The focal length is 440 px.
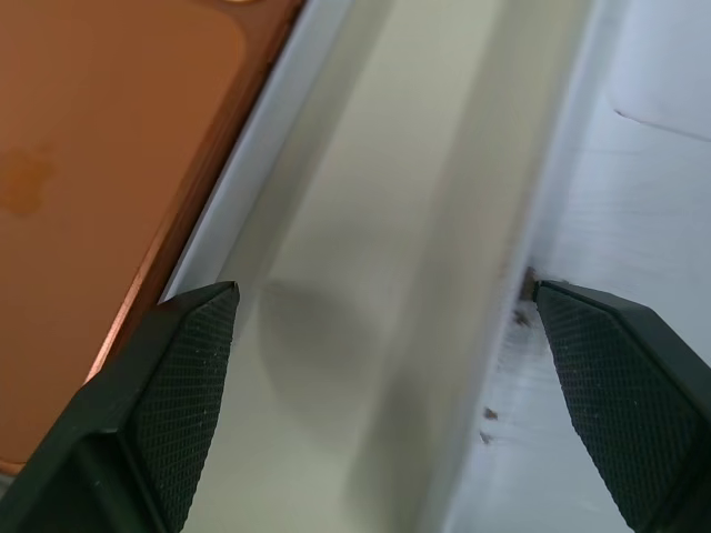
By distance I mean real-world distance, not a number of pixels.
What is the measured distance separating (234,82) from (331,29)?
40mm

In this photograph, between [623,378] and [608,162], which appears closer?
[623,378]

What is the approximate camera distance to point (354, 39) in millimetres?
122

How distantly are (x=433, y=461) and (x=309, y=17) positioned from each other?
0.113 metres

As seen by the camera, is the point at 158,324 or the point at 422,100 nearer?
the point at 158,324

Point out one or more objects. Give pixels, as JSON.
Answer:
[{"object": "phone", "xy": [89, 168]}]

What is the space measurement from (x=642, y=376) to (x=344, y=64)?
102 millimetres

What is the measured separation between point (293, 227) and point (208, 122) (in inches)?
1.28

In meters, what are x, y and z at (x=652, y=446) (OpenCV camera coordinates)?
(0.045, 0.027, 0.064)

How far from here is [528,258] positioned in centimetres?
10.7

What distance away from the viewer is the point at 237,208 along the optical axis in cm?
10.1

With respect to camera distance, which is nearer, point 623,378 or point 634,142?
point 623,378

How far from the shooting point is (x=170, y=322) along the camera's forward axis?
2.84 inches

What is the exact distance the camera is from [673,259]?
4.22 inches

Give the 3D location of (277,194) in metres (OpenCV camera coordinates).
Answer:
(-0.019, -0.019, 0.113)

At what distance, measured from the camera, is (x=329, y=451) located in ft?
0.338

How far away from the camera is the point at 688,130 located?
0.114m

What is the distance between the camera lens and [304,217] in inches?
4.47
